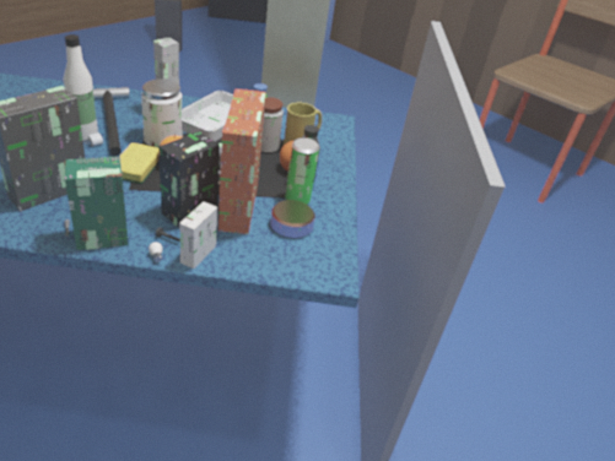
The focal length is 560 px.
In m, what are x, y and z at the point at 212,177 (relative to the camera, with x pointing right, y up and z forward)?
(-0.179, 0.101, 1.048)

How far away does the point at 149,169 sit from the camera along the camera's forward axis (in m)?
1.173

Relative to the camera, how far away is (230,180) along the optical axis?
991mm

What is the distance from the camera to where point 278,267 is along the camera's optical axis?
1.006 meters

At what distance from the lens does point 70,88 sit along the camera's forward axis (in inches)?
46.44

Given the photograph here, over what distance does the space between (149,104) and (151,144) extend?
0.098 m

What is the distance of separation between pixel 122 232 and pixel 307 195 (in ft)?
1.241

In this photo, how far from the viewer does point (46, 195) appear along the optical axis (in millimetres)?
1055

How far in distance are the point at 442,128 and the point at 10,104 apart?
0.805 metres

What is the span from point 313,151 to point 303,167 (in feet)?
0.123

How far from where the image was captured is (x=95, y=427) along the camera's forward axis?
144.5 cm

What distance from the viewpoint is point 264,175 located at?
1232 mm

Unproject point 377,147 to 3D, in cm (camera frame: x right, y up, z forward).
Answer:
(33.9, 40.9, 280.8)

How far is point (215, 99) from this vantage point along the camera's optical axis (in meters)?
1.468

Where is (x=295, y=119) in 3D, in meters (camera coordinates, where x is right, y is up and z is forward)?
(-0.029, 0.247, 1.249)

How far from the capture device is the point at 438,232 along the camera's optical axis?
3.422ft

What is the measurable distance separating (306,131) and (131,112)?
0.523 m
